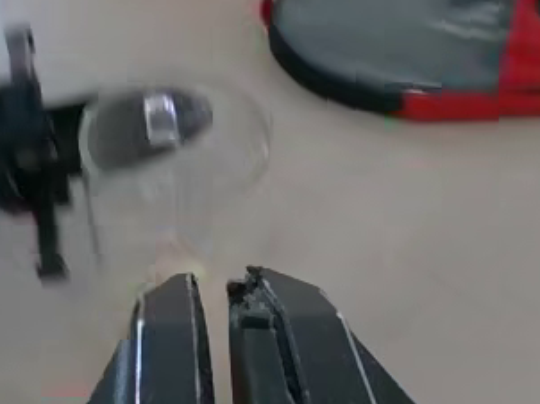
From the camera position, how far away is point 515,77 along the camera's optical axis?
446 millimetres

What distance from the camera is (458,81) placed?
444mm

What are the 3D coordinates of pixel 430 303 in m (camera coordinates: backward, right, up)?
(-0.350, 0.074, -0.048)

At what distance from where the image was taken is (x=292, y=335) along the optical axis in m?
0.078

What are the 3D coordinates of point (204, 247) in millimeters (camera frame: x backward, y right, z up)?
(-361, -34, -23)

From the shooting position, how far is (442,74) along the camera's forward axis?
1.474 ft

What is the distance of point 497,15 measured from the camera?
19.28 inches

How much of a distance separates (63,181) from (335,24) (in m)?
0.249

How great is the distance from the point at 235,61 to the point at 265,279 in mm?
403

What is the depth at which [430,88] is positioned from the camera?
43.8cm

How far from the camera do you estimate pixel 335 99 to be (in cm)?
44.9

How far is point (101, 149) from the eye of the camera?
299 millimetres

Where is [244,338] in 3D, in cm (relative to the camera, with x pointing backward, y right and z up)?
(-7.9, -0.3, -1.5)

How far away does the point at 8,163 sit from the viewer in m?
0.277

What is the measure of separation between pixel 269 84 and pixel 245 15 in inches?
3.32
